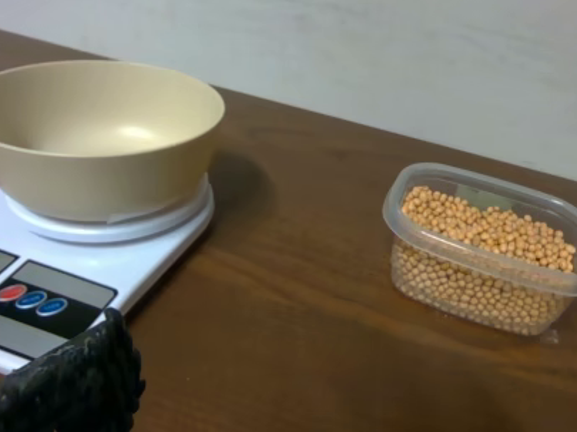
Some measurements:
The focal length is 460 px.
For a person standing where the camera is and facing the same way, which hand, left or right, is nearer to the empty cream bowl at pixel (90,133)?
Left
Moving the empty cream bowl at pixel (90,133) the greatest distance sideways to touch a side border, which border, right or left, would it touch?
Right
